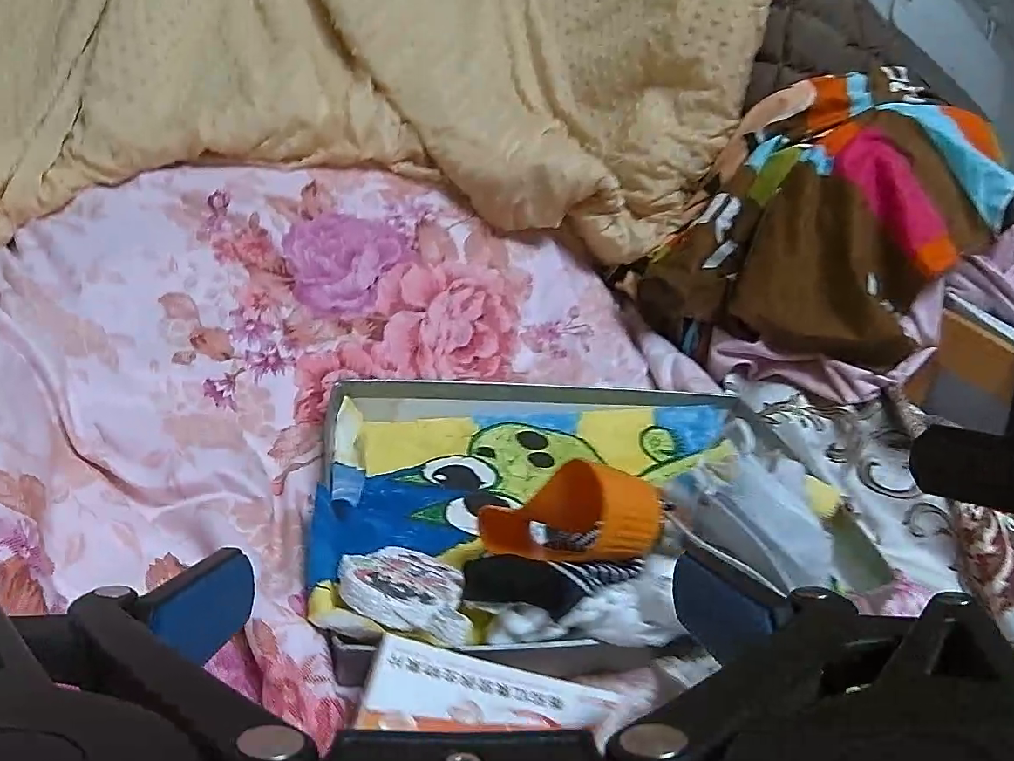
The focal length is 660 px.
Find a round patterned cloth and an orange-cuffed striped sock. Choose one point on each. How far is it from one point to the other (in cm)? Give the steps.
Round patterned cloth: pixel (401, 581), depth: about 30.8 cm
Orange-cuffed striped sock: pixel (588, 510), depth: about 29.1 cm
Gap in the image plane: about 9.5 cm
Depth gap = 30.8 - 29.1 = 1.7 cm
Total distance = sqrt(gap in the image plane^2 + depth gap^2) = sqrt(9.5^2 + 1.7^2) = 9.7 cm
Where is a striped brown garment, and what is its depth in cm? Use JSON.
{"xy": [857, 205], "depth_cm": 54.6}
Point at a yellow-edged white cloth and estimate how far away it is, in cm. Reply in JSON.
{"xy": [795, 510], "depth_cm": 34.0}
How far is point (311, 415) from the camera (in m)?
0.484
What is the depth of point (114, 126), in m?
0.534
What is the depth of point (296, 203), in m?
0.588
